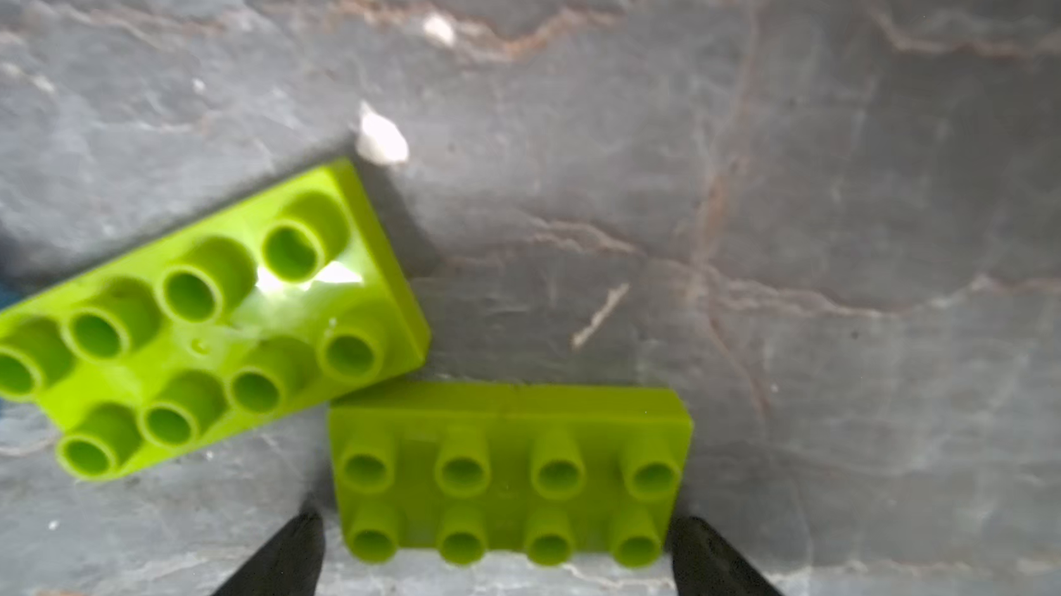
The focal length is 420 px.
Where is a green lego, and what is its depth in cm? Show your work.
Position in the image: (541, 470)
Endpoints: (333, 470), (680, 477)
Size in pixels = sqrt((680 - 333)**2 + (477 - 470)**2) = 347 px
Actual size ~ 6.1 cm
Distance from the camera = focal length * actual size / size in pixels = 420 * 6.1 / 347 = 7.4 cm
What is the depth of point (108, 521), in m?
0.093
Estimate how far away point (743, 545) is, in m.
0.098
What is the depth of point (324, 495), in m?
0.090
